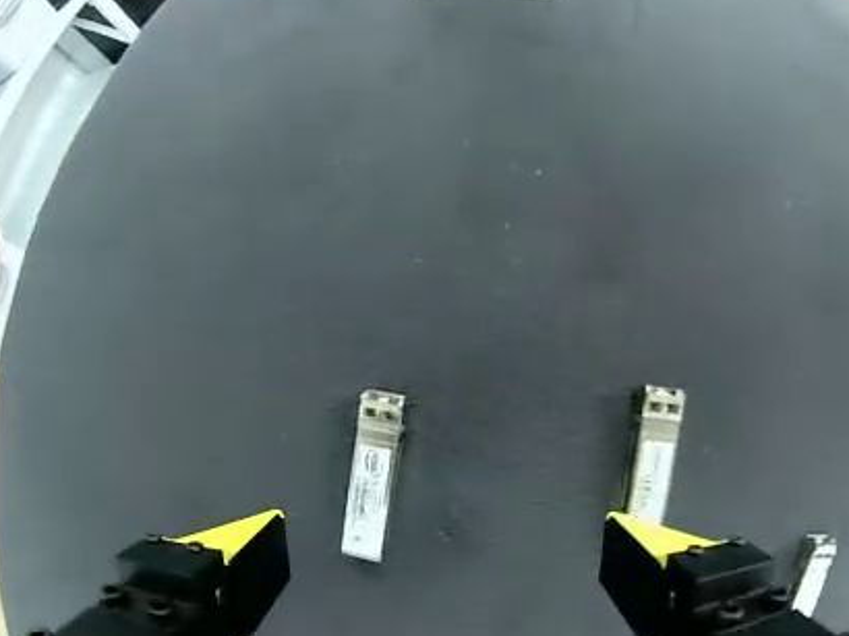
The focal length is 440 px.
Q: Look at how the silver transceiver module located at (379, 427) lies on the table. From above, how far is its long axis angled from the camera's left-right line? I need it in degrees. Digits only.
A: 81
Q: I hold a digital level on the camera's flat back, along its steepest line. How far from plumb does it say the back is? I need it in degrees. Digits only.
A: 74
